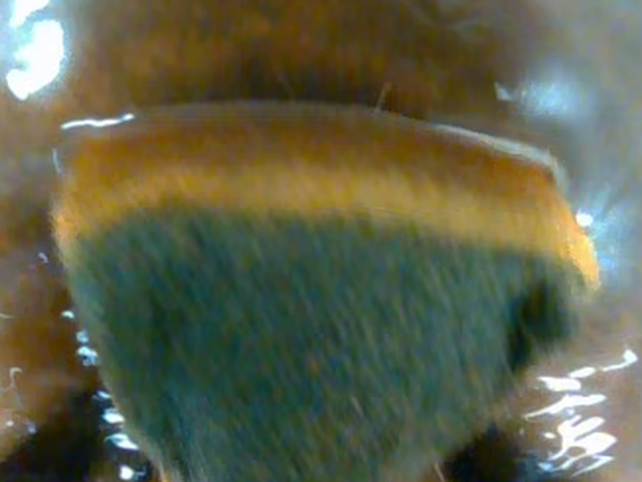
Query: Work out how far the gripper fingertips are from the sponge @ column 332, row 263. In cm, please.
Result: Around 4.3 cm
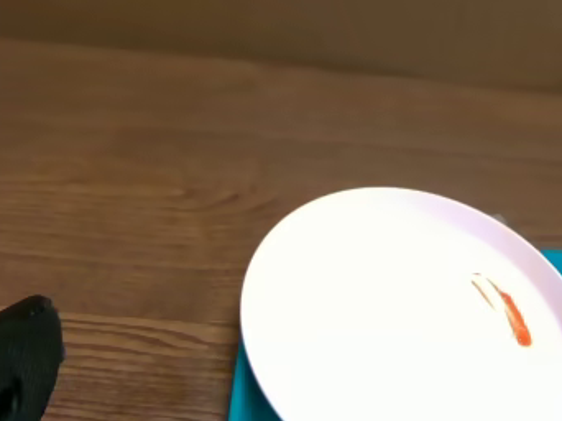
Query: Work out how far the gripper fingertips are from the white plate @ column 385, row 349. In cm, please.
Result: Around 21.2 cm
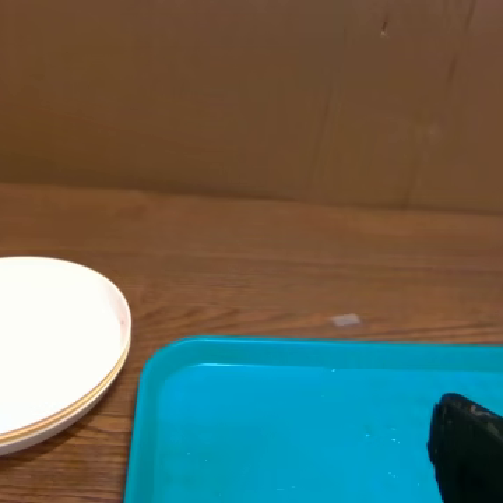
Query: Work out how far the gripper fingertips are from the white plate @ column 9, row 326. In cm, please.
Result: Around 28.4 cm
